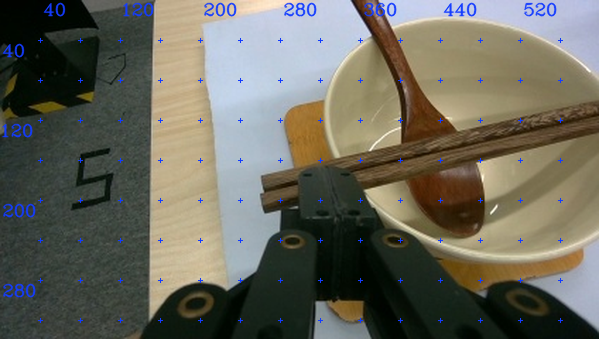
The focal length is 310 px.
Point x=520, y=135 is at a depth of 12 centimetres.
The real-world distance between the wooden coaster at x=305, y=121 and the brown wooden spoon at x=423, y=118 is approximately 8 centimetres.
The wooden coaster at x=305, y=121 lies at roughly 21 centimetres from the camera.
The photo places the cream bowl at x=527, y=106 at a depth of 16 centimetres.
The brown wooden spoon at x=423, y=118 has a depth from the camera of 15 centimetres.
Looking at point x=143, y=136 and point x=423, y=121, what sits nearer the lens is point x=423, y=121.
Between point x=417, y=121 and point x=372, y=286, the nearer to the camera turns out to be point x=372, y=286.
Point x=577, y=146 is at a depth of 14 centimetres.
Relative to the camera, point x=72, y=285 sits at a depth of 82 centimetres.
